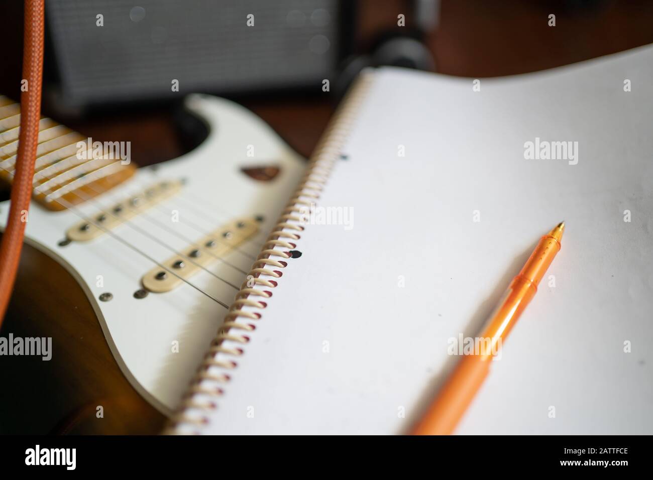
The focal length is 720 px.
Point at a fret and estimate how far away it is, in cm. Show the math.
Location: (84, 180)
Opposite edges: (45, 198), (121, 164)
Span in pixels = √((121 − 45)² + (198 − 164)²) = 83 px
True span ≈ 4.8 cm
Distance from the camera = focal length × true span / span in pixels = 720 × 4.8 / 83 = 41.6 cm
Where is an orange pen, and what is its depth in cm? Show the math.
Location: (495, 338)
Opposite edges: (430, 434), (563, 222)
Span in pixels = √((563 − 430)² + (434 − 222)²) = 250 px
True span ≈ 9.3 cm
Distance from the camera = focal length × true span / span in pixels = 720 × 9.3 / 250 = 26.8 cm
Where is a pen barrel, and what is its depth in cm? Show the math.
Location: (454, 397)
Opposite edges: (427, 434), (482, 357)
Span in pixels = √((482 − 427)² + (434 − 357)²) = 95 px
True span ≈ 3.4 cm
Distance from the camera = focal length × true span / span in pixels = 720 × 3.4 / 95 = 25.8 cm
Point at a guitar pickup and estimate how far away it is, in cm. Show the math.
Location: (122, 212)
Opposite edges: (69, 239), (181, 182)
Span in pixels = √((181 − 69)² + (239 − 182)²) = 126 px
True span ≈ 6.9 cm
Distance from the camera = focal length × true span / span in pixels = 720 × 6.9 / 126 = 39.4 cm
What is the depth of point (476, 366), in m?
0.26
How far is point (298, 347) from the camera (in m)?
0.27
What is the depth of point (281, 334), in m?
0.28
